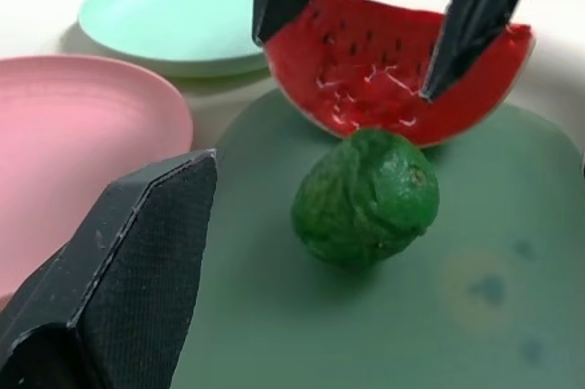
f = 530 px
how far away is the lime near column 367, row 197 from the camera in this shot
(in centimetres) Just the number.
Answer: 19.7
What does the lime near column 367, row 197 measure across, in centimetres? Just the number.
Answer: 6.1
